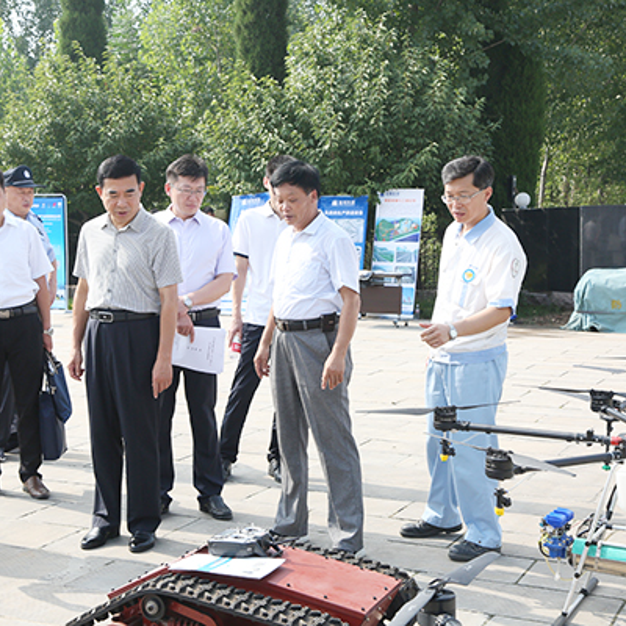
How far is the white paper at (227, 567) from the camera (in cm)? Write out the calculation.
Opposite edges: (170, 563), (276, 569)
Physical size ≈ 31.9 cm
Size in the image = √((276 - 170)² + (569 - 563)²) = 106 px
Focal length ≈ 850 px
Distance = focal length × physical size / size in the image = 850 × 31.9 / 106 = 255.8 cm
